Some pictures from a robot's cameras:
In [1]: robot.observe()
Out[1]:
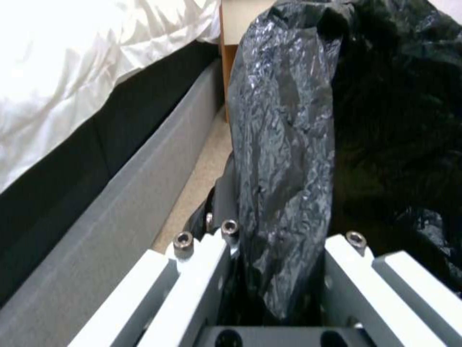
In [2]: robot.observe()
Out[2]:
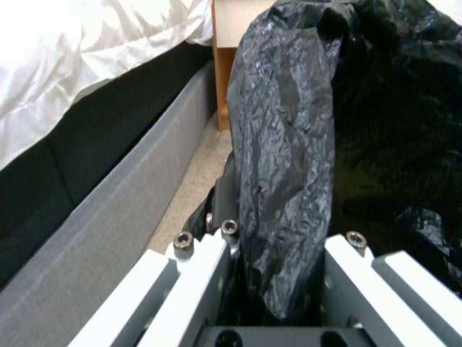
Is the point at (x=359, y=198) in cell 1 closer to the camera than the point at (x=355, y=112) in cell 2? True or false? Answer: False
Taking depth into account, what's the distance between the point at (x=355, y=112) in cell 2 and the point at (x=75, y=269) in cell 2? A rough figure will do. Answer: 467 millimeters
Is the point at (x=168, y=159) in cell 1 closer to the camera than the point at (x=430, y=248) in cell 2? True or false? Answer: False
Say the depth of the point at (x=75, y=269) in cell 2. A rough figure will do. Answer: 411 millimeters
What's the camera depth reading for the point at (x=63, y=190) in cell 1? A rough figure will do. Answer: 409 millimeters
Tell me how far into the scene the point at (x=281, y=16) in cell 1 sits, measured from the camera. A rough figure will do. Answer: 108 millimeters
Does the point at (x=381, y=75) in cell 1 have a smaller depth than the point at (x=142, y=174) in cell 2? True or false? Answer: True
